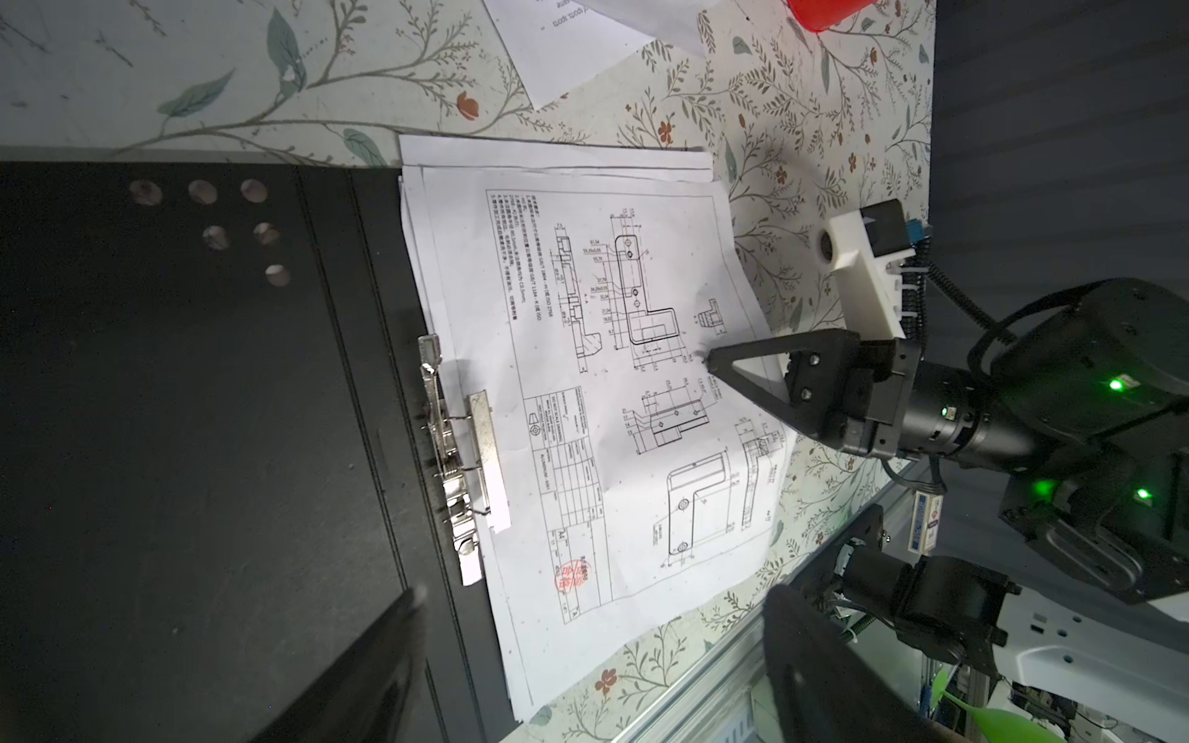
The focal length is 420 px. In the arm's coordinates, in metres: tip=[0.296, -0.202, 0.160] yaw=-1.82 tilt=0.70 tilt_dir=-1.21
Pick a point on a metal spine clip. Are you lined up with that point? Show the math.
Metal spine clip: at (452, 473)
Going straight down, the gripper lands at: (431, 458)
Error right in the picture ≈ 0.009 m
Error up in the picture ≈ -0.008 m
Picture right, in the arm's axes = (cos(yaw), sin(yaw)) = (cos(-1.82), sin(-1.82)) = (-0.247, -0.969)
Picture up, in the arm's axes = (-sin(yaw), cos(yaw)) = (0.969, -0.247)
Move = error right × picture right + error up × picture up = 0.009 × (-0.247, -0.969) + (-0.008) × (0.969, -0.247) = (-0.010, -0.007) m
New position = tip + move = (0.296, -0.202) + (-0.010, -0.007) = (0.286, -0.209) m
Distance to move = √((-0.010)² + (-0.007)²) = 0.012 m
Lined up (within 0.02 m)? 0.012 < 0.02, so yes
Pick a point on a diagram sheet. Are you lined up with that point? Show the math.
Diagram sheet: at (584, 285)
Going straight down, the gripper lands at: (431, 458)
Error right in the picture ≈ 0.090 m
Error up in the picture ≈ 0.086 m
Picture right, in the arm's axes = (cos(yaw), sin(yaw)) = (cos(-1.82), sin(-1.82)) = (-0.247, -0.969)
Picture up, in the arm's axes = (-sin(yaw), cos(yaw)) = (0.969, -0.247)
Move = error right × picture right + error up × picture up = 0.090 × (-0.247, -0.969) + 0.086 × (0.969, -0.247) = (0.061, -0.108) m
New position = tip + move = (0.296, -0.202) + (0.061, -0.108) = (0.357, -0.310) m
Distance to move = √(0.061² + (-0.108)²) = 0.124 m
Lined up (within 0.02 m)? 0.124 ≥ 0.02, so no
